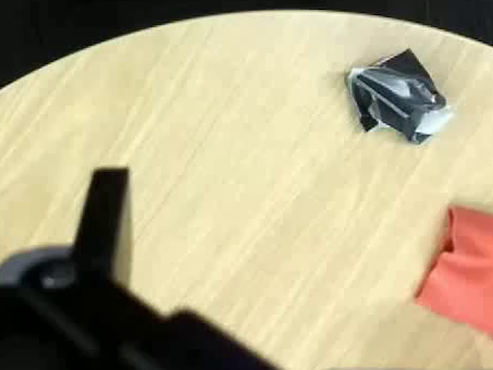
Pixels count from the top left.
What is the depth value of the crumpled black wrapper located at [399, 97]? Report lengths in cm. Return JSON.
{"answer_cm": 61.0}
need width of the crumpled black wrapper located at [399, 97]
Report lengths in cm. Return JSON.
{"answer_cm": 6.3}
